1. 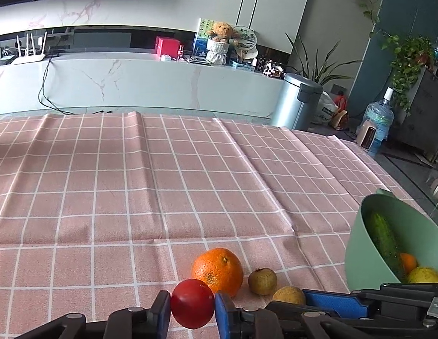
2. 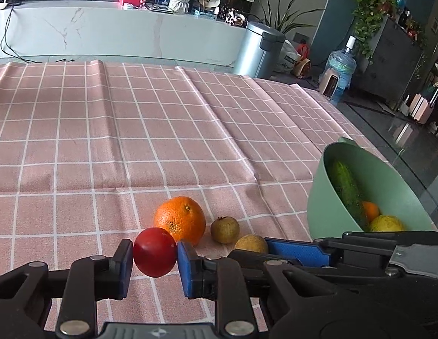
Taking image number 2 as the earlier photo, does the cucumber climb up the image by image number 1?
no

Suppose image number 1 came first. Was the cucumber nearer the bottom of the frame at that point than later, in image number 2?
yes

